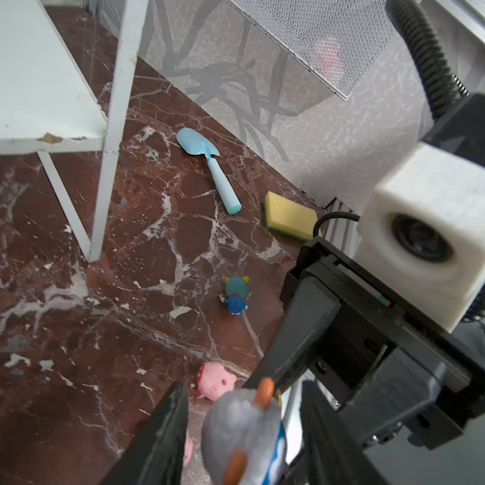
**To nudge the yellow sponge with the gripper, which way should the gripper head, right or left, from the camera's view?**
right

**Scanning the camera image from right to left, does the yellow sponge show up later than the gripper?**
no

